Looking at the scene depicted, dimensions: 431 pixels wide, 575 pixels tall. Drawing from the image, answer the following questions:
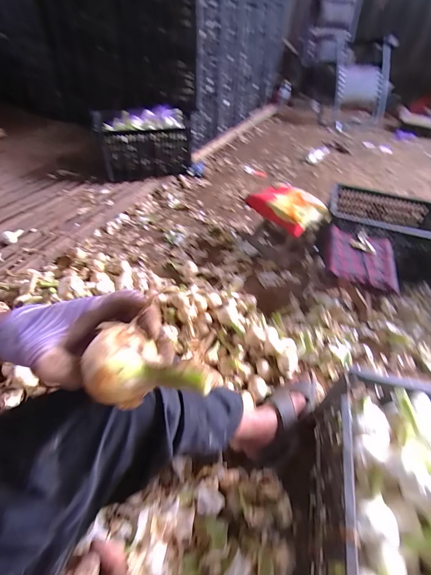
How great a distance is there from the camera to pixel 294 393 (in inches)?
27.71

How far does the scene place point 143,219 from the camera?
4.241 feet

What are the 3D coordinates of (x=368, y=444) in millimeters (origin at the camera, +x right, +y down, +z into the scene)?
(254, 261, 466)

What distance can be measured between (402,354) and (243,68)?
1.722 meters

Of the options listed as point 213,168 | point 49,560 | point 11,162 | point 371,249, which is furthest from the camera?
point 213,168

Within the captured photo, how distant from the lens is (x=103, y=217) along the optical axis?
1.135 metres

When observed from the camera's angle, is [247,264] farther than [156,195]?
No

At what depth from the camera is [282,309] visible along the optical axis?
1.010 metres

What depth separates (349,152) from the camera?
2.015 metres

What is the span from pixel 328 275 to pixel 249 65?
4.711 feet

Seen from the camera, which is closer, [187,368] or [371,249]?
[187,368]

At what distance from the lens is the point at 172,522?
531 mm

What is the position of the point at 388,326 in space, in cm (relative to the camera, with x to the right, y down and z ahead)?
(57.6, 13.0, 93.8)

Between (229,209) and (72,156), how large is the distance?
0.783 metres

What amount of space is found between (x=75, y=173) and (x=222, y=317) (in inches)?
40.55

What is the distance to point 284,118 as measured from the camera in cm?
225.8

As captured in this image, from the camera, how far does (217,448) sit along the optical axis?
1.622 ft

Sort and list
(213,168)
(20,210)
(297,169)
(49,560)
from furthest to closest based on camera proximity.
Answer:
(297,169)
(213,168)
(20,210)
(49,560)

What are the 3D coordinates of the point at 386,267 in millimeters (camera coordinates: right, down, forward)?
(586, -68, 960)

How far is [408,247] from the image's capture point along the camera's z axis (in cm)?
103.9

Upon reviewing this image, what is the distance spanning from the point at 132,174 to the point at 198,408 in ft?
3.870

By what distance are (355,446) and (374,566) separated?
0.142 metres

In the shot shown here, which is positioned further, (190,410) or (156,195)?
(156,195)
